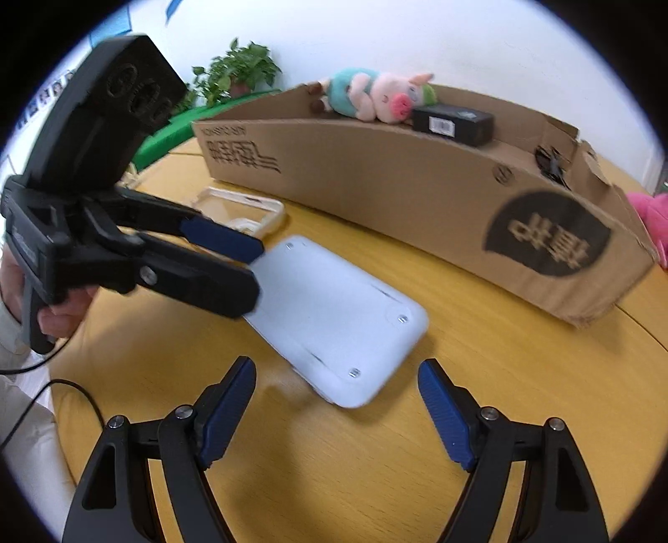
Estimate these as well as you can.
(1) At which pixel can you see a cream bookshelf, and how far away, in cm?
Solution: not in this picture
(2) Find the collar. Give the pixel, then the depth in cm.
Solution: collar not found
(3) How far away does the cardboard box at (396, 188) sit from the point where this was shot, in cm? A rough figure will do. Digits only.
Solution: 14
